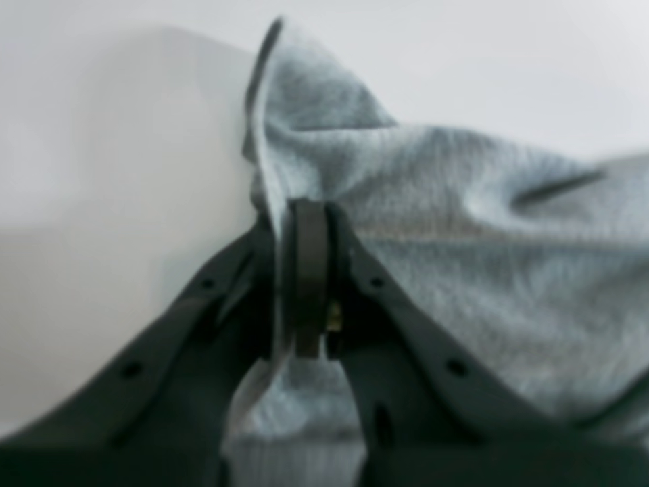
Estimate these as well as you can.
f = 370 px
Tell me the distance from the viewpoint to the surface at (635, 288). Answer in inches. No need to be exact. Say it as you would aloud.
Six inches
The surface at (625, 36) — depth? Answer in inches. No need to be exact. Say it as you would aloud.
Six inches
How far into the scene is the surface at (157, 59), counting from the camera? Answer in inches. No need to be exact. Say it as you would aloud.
Five inches
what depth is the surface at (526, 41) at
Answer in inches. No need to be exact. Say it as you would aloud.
Five inches
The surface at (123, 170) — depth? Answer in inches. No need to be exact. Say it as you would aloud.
Five inches
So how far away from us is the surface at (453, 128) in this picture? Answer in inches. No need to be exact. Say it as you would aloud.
Five inches
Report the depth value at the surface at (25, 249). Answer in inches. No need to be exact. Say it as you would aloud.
Five inches
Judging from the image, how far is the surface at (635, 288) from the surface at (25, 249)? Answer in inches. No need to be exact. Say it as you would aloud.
Nine inches
